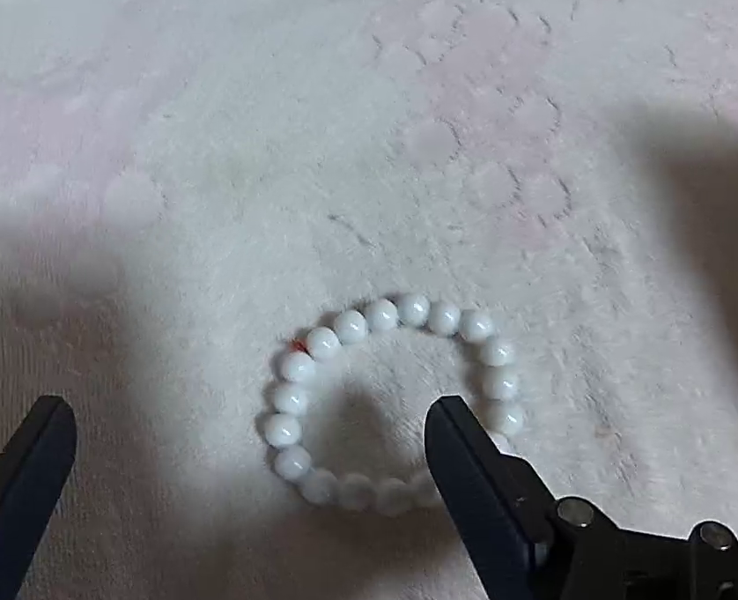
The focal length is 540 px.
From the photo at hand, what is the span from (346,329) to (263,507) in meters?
0.05

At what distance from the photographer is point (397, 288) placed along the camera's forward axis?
0.16m

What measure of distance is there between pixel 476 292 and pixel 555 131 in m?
0.08

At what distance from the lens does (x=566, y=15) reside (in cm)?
23.6

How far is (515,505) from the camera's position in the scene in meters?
0.09

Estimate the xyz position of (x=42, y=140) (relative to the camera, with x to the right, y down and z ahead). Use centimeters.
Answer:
(-11.8, -5.9, 16.7)

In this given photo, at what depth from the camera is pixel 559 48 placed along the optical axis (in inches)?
8.63

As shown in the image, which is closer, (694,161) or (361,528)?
(361,528)

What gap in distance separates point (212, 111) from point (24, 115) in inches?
3.12

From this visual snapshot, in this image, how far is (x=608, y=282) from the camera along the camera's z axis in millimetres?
163

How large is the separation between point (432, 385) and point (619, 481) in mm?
62

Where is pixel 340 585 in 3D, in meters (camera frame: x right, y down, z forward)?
(-0.004, 0.068, 0.117)

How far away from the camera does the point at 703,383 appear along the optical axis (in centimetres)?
15.0

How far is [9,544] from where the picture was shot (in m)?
0.07

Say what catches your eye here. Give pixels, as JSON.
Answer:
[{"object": "white bead bracelet", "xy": [391, 404]}]

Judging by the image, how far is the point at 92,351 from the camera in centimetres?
13.5

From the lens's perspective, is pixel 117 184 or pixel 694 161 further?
pixel 694 161

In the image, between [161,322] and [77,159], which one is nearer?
[161,322]
